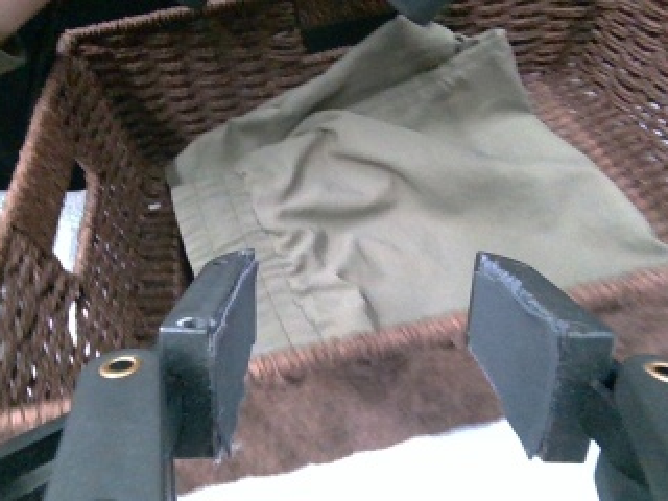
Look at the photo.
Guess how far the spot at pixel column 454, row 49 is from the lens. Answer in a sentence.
It's 313 mm away.
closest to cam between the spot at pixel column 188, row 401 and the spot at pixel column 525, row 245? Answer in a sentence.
That would be the spot at pixel column 188, row 401.
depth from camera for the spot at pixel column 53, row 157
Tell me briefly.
Depth: 227 mm.
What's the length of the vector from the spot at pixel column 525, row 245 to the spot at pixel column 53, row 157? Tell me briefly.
Best guess: 261 mm.
